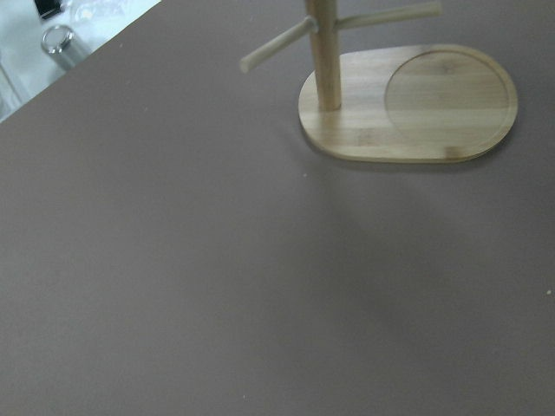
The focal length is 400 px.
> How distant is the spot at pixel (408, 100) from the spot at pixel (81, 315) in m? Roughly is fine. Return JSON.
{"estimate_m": 0.40}
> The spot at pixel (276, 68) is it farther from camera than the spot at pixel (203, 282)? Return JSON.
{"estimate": true}
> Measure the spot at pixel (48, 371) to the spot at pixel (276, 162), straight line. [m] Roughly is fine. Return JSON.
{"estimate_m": 0.31}
